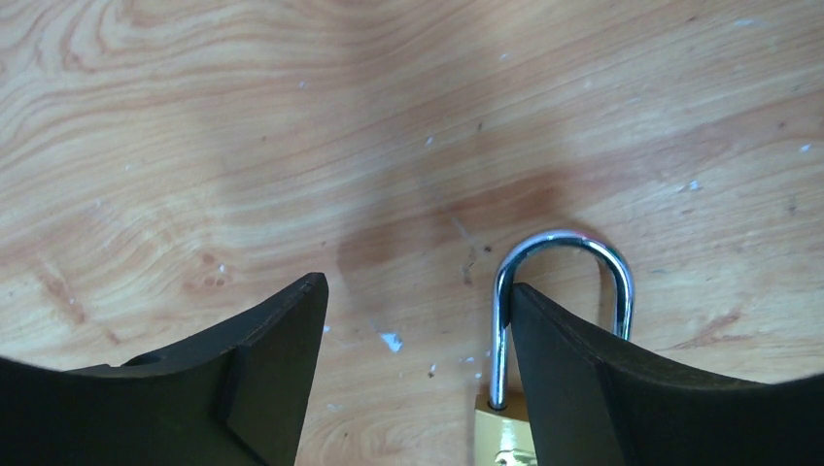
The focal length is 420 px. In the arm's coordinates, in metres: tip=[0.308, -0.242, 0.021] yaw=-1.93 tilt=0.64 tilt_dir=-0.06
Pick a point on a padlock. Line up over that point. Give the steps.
Padlock: at (504, 447)
Spot straight below the gripper: (423, 279)
Error right in the image ≈ 0.035 m
Error up in the image ≈ -0.068 m
Image right, in the arm's axes = (cos(yaw), sin(yaw)) = (cos(-1.93), sin(-1.93)) = (-0.352, -0.936)
Image up, in the arm's axes = (-sin(yaw), cos(yaw)) = (0.936, -0.352)
Move = error right × image right + error up × image up = 0.035 × (-0.352, -0.936) + (-0.068) × (0.936, -0.352) = (-0.076, -0.009) m
Target = tip + move = (0.308, -0.242) + (-0.076, -0.009) = (0.232, -0.251) m
Distance to move = √((-0.076)² + (-0.009)²) = 0.077 m
Lined up to begin with (within 0.02 m)? 0.077 ≥ 0.02, so no
